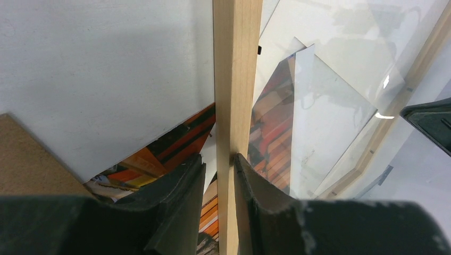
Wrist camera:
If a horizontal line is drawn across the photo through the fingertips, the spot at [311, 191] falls below it.
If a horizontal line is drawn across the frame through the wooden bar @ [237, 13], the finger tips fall below it.
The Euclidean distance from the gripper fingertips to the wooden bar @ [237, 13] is 3.4 inches.
